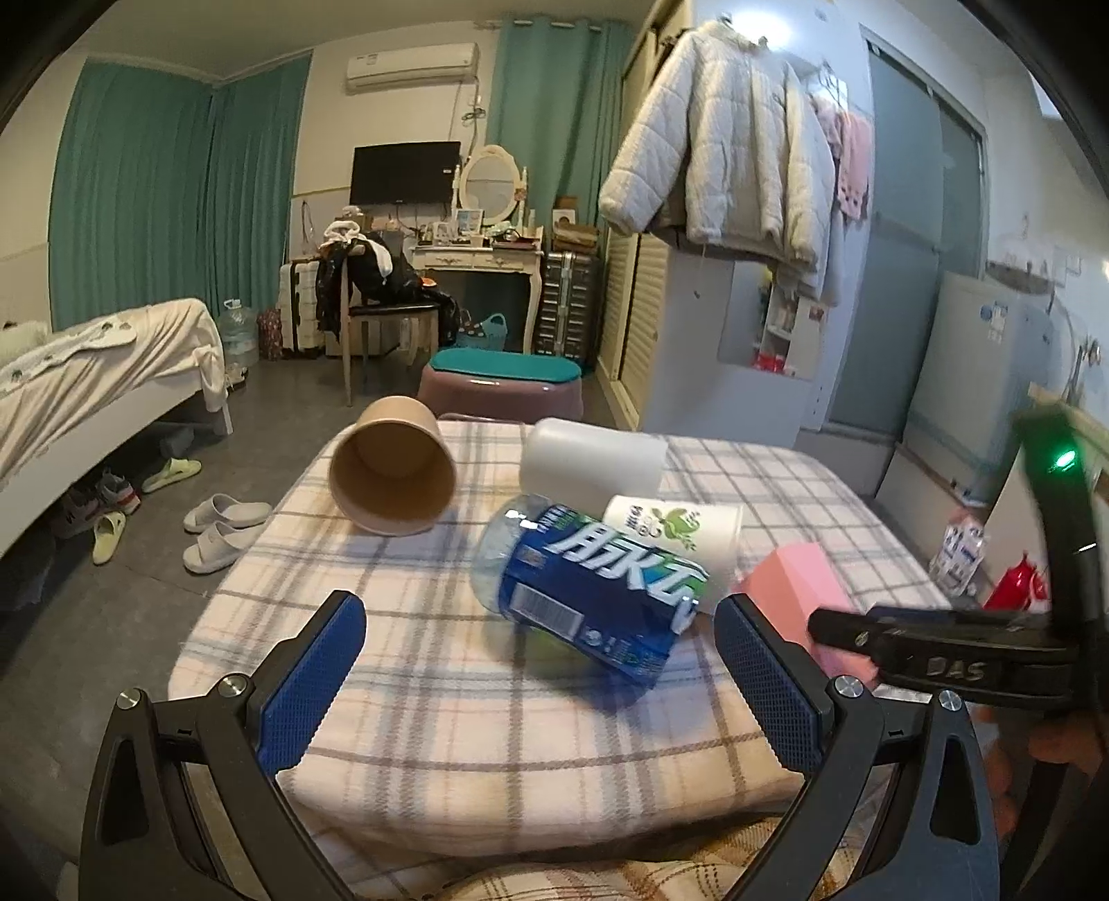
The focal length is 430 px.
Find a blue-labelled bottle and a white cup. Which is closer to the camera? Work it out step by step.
Blue-labelled bottle: pixel (556, 570), depth: about 19.2 cm
White cup: pixel (575, 464), depth: about 29.7 cm
Compare the depths: 19.2 < 29.7
Closer to the camera: blue-labelled bottle
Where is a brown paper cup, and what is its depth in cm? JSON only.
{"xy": [390, 477], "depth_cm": 34.0}
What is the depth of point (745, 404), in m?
1.29
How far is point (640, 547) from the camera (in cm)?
20.0
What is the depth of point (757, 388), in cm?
126.0
